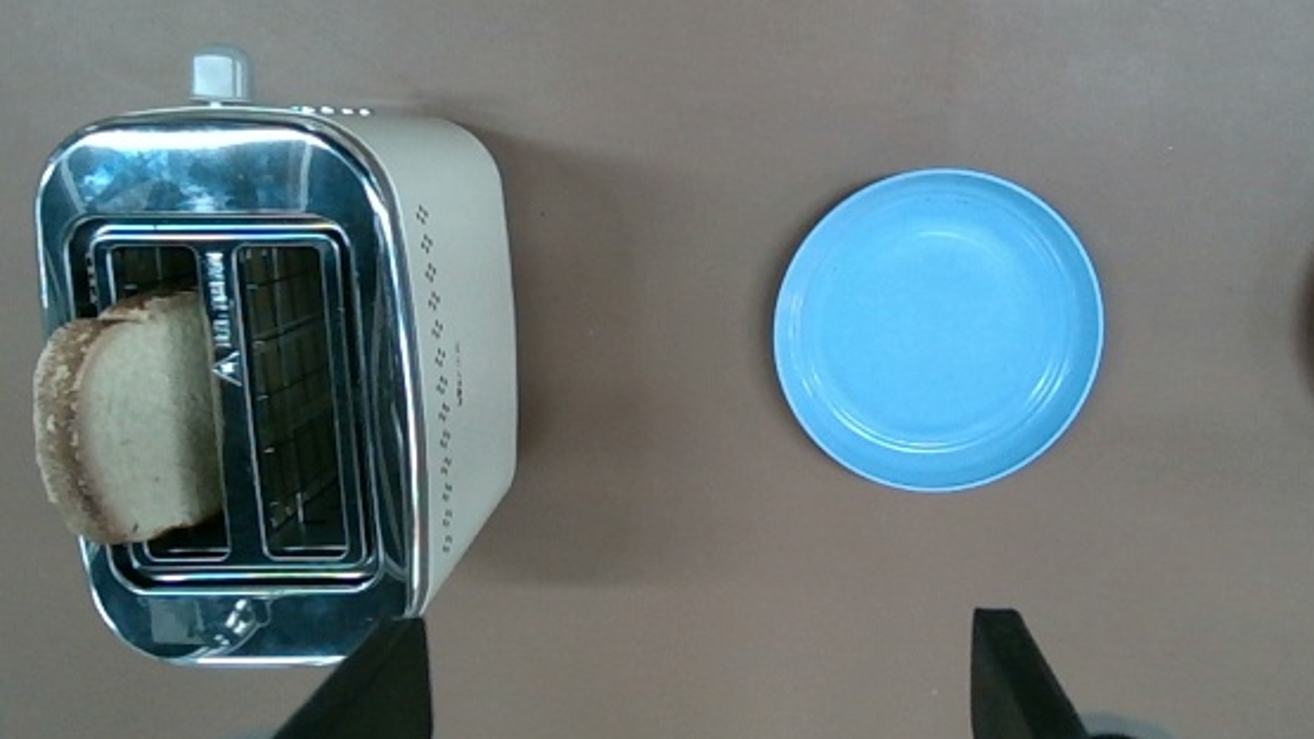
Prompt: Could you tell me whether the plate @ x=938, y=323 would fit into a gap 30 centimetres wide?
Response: yes

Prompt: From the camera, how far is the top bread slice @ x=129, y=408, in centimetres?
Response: Somewhere near 36.5 centimetres.

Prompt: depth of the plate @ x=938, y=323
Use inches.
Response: About 22.2 inches from the camera.

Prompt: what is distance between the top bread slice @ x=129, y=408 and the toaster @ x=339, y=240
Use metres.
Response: It's about 0.106 metres.

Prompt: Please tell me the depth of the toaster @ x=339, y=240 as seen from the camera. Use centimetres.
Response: Its depth is about 37.6 centimetres.

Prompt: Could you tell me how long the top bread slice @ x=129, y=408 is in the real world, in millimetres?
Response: Maybe 96 millimetres.

